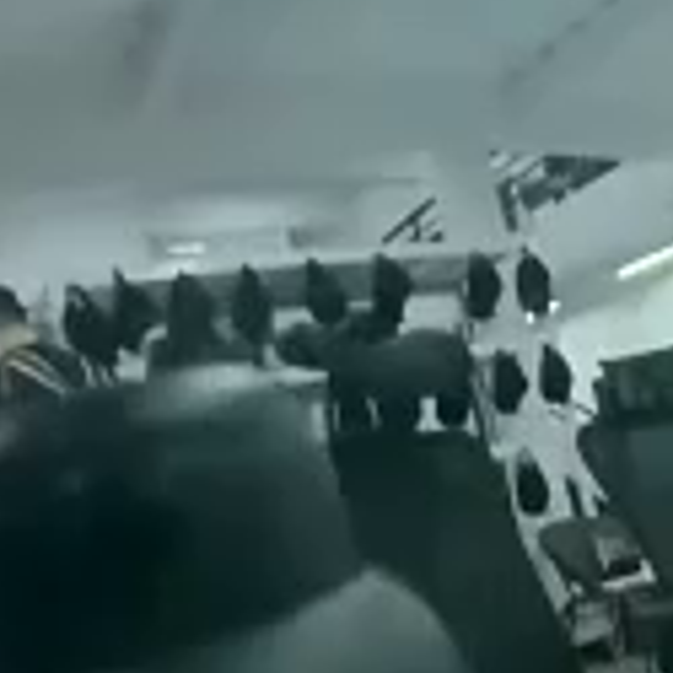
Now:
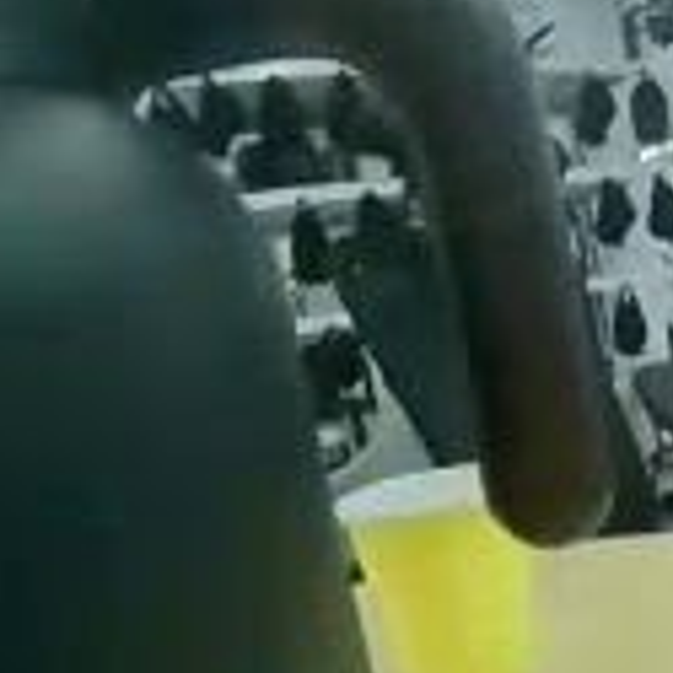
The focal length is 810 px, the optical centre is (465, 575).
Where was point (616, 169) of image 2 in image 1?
[506, 341]
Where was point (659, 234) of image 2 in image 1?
[552, 397]
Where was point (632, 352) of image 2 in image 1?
[536, 513]
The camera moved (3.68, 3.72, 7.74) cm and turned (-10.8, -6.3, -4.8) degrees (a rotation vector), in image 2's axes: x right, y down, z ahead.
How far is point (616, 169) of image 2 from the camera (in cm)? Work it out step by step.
Match in image 1: (506, 341)
Lens distortion: too large to triangulate
Estimated depth ~ 299.4 cm
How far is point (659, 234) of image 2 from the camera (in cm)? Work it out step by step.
Match in image 1: (552, 397)
Lens distortion: too large to triangulate
Estimated depth ~ 313.1 cm
